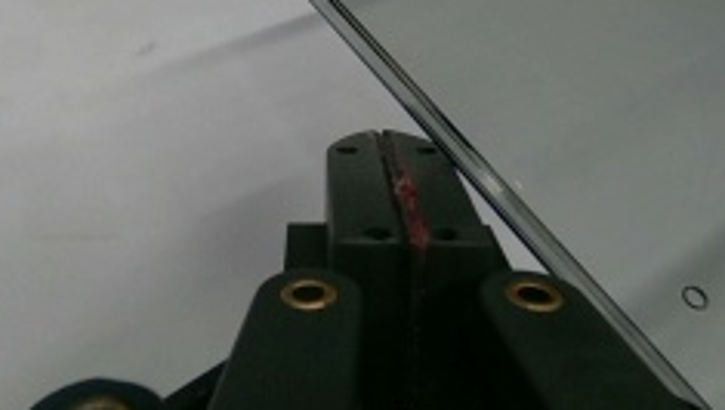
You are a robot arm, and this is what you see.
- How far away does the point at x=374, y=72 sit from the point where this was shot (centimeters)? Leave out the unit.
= 13.9
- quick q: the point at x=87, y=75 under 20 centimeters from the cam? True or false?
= true
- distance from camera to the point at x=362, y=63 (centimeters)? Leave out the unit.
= 14.2
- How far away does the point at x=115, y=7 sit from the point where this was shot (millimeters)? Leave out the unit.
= 141
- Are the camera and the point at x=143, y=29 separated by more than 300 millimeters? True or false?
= false
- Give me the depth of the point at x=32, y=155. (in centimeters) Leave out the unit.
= 11.9
